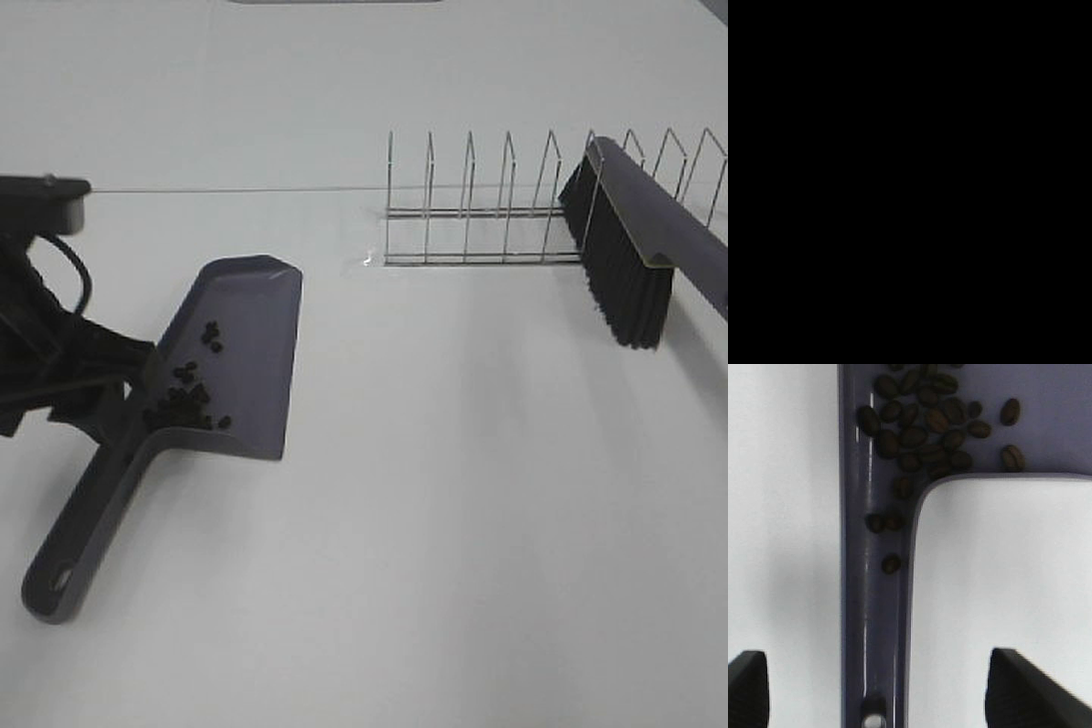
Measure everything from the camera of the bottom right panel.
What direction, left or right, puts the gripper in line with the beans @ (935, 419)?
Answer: right
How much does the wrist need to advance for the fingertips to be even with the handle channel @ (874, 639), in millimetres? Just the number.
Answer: 80
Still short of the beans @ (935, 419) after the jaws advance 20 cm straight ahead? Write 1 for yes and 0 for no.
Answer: 0
